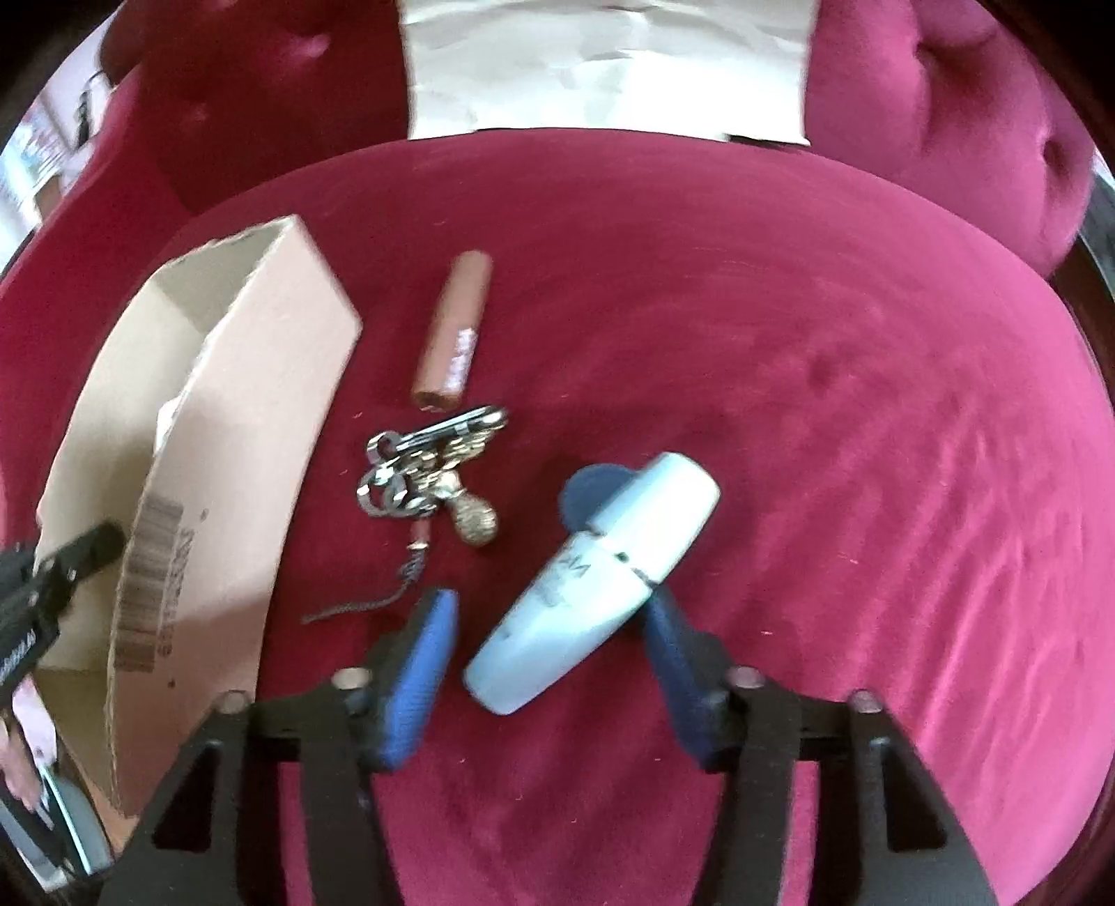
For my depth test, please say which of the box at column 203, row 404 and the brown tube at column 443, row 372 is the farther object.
the brown tube
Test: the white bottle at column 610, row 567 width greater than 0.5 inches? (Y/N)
Y
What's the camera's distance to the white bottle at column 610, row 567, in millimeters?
The camera is 107 millimeters from the white bottle at column 610, row 567.
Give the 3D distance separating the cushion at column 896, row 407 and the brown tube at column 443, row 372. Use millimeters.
Close to 182 millimeters.
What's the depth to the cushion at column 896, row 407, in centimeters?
Its depth is about 13 centimeters.
